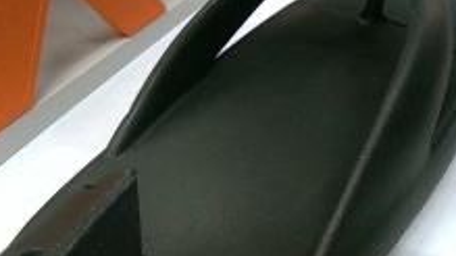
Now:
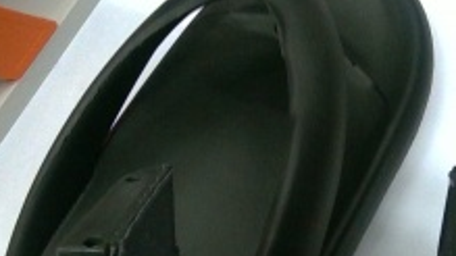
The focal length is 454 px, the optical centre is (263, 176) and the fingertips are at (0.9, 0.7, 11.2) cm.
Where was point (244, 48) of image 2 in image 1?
[337, 23]
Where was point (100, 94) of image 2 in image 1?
[217, 8]
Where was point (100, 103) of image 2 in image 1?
[216, 16]
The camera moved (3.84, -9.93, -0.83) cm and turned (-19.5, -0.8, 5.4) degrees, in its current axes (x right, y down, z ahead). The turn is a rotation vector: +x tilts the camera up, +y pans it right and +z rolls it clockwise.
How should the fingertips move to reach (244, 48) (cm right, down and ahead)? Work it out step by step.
In image 1: (337, 23)
Lens distortion: small
Without the rotation = (337, 23) rotated by (19.5, 0.8, -5.4) degrees = (333, -190)
Shift in y = -190 - 48 = -238 px
Pixels from centre = -190 - 176 = -366 px
Depth = (focal length * move down - pixels from centre * move ahead) / shift = (454 * (-9.93) - (-366) * (-0.83)) / (-238) = (-4508.22 - 303.78) / (-238) = -4812 / (-238) = 20.2 cm
Right of the camera = (x - centre x) * depth / focal length = (244 - 263) * 20.2 / 454 = -0.8 cm
Down from the camera = (y - centre y) * depth / focal length = (48 - 176) * 20.2 / 454 = -5.7 cm
Offset = (right, down, depth) - fingertips = (-0.8, -5.7, 20.2) - (0.9, 0.7, 11.2) = (-1.7, -6.4, 9.0) cm
Between the fingers? no
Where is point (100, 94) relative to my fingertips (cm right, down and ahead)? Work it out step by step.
In image 1: (217, 8)
Lens distortion: small
Without the rotation = (217, 8) rotated by (19.5, 0.8, -5.4) degrees = (187, -195)
Shift in y = -195 - 94 = -289 px
Pixels from centre = -195 - 176 = -371 px
Depth = (focal length * move down - pixels from centre * move ahead) / shift = (454 * (-9.93) - (-371) * (-0.83)) / (-289) = (-4508.22 - 307.93) / (-289) = -4816.15 / (-289) = 16.7 cm
Right of the camera = (x - centre x) * depth / focal length = (100 - 263) * 16.7 / 454 = -6.0 cm
Down from the camera = (y - centre y) * depth / focal length = (94 - 176) * 16.7 / 454 = -3.0 cm
Offset = (right, down, depth) - fingertips = (-6.0, -3.0, 16.7) - (0.9, 0.7, 11.2) = (-6.9, -3.7, 5.5) cm
Between the fingers? no
